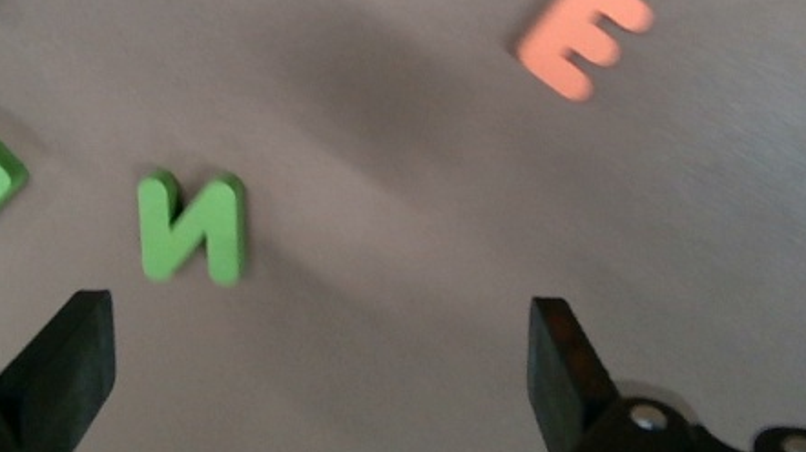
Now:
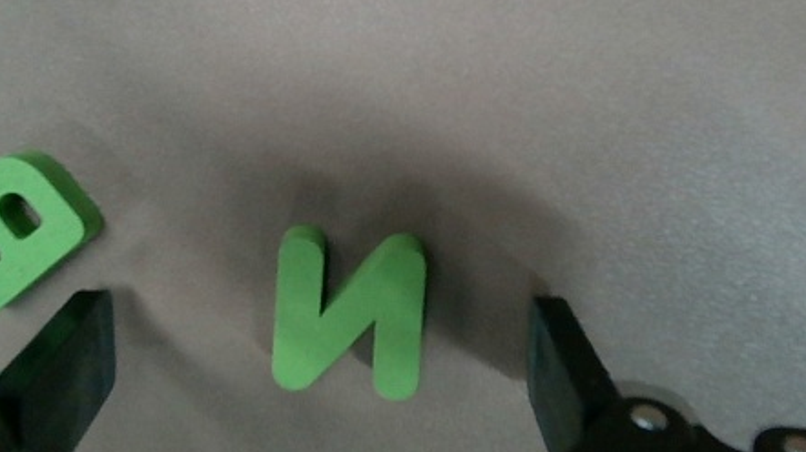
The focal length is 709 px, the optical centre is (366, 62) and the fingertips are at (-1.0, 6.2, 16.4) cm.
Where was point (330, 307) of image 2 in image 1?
[176, 226]
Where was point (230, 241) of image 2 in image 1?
[111, 179]
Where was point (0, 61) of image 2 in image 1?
out of view
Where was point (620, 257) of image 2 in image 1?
[377, 187]
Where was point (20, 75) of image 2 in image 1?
out of view
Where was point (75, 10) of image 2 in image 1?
out of view
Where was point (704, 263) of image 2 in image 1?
[437, 188]
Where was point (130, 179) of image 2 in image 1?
[41, 143]
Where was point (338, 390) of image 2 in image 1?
[186, 279]
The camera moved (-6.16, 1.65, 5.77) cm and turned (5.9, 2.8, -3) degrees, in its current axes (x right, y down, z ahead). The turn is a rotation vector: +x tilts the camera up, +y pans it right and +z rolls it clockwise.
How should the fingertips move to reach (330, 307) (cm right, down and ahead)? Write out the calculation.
In image 1: (176, 226)
Lens distortion: small
Without the rotation = (176, 226) rotated by (-5.9, -2.8, 3) degrees = (121, 296)
Shift in x = 121 - 330 = -209 px
Pixels from centre = 121 - 366 = -245 px
Depth = (focal length · move right - pixels from centre · move ahead) / shift = (709 · (-6.16) - (-245) · 5.77) / (-209) = (-4367.44 - (-1413.65)) / (-209) = -2953.79 / (-209) = 14.1 cm
Right of the camera = (x - centre x) · depth / focal length = (330 - 366) · 14.1 / 709 = -0.7 cm
Down from the camera = (y - centre y) · depth / focal length = (307 - 62) · 14.1 / 709 = 4.9 cm
Offset = (right, down, depth) - fingertips = (-0.7, 4.9, 14.1) - (-1.0, 6.2, 16.4) = (0.3, -1.3, -2.3) cm
Would the fingertips close on that exact spot? maybe
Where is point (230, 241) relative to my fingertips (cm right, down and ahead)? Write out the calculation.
In image 1: (111, 179)
Lens distortion: small
Without the rotation = (111, 179) rotated by (-5.9, -2.8, 3) degrees = (57, 243)
Shift in x = 57 - 230 = -173 px
Pixels from centre = 57 - 366 = -309 px
Depth = (focal length · move right - pixels from centre · move ahead) / shift = (709 · (-6.16) - (-309) · 5.77) / (-173) = (-4367.44 - (-1782.93)) / (-173) = -2584.51 / (-173) = 14.9 cm
Right of the camera = (x - centre x) · depth / focal length = (230 - 366) · 14.9 / 709 = -2.9 cm
Down from the camera = (y - centre y) · depth / focal length = (241 - 62) · 14.9 / 709 = 3.8 cm
Offset = (right, down, depth) - fingertips = (-2.9, 3.8, 14.9) - (-1.0, 6.2, 16.4) = (-1.9, -2.4, -1.5) cm
Would the fingertips close on that exact spot? no
